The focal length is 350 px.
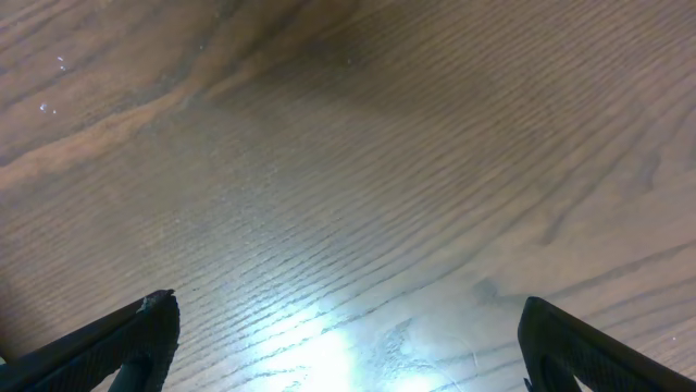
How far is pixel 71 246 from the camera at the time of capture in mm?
212

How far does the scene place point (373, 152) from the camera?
21.7 cm

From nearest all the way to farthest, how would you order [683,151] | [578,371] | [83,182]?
1. [578,371]
2. [83,182]
3. [683,151]

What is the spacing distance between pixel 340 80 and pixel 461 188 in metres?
0.101

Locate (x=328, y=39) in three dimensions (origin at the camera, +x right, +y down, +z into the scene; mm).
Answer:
(-9, -91, 208)

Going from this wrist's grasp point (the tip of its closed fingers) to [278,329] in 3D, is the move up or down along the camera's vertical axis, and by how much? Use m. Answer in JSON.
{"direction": "down", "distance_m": 0.052}

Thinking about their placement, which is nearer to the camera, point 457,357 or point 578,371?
point 578,371

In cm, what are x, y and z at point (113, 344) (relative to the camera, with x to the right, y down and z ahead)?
(-4.7, 3.1, 7.2)

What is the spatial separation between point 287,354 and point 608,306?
0.720ft

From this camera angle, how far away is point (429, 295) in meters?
0.230

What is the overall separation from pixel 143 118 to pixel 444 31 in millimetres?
186

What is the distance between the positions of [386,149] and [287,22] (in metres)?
0.095

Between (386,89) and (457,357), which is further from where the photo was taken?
(457,357)

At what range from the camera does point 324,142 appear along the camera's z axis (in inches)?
8.44

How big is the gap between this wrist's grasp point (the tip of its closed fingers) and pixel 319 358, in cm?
15.4

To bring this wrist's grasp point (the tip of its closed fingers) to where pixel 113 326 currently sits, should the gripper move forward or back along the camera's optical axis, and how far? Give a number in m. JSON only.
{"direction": "back", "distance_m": 0.020}

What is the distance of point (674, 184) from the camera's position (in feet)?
0.758

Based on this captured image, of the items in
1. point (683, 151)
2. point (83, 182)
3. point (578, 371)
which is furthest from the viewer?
point (683, 151)

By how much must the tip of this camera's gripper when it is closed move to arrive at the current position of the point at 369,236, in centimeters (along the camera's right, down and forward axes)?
(1.6, -0.8, 12.8)

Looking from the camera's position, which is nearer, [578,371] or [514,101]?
[578,371]

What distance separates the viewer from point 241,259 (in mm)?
219

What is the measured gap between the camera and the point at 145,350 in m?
0.082

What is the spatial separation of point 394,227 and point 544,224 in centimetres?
9.9

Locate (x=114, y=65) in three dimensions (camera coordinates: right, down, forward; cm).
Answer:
(-13.3, -7.4, 20.2)

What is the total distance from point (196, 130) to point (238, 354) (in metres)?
0.144

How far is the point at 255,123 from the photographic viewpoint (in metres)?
0.211

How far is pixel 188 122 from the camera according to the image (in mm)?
208
